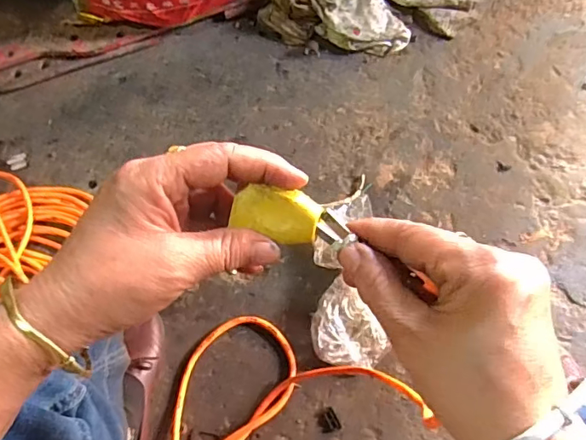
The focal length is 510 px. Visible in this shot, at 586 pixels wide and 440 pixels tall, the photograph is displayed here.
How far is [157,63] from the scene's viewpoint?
0.909m

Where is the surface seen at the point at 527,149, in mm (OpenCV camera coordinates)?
(382, -114, 823)

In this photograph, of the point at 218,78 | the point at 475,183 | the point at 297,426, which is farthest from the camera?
the point at 218,78

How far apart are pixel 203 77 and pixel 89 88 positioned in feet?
0.679

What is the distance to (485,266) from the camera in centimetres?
20.0

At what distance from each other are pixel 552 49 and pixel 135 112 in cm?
74.0

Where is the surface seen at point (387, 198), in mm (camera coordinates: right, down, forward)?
(150, -34, 798)

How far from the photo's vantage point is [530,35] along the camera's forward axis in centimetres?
90.9

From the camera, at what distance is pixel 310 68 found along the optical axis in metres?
0.895

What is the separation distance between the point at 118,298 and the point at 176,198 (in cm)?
5.2

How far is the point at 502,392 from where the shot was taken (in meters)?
0.194

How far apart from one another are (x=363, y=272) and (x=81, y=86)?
82.2 centimetres

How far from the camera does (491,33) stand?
0.910 m

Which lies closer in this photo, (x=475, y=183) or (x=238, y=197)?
(x=238, y=197)

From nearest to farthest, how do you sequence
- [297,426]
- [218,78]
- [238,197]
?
[238,197]
[297,426]
[218,78]

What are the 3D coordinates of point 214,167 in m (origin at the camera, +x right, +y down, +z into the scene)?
(-0.037, -0.025, 0.238)

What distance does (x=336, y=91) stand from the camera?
2.880 ft

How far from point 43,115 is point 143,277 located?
2.568 feet

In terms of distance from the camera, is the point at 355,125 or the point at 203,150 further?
the point at 355,125

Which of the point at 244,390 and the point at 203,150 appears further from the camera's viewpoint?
the point at 244,390

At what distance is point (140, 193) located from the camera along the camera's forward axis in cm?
22.6

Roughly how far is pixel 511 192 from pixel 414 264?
0.644 metres

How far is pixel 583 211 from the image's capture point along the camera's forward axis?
77.8 cm
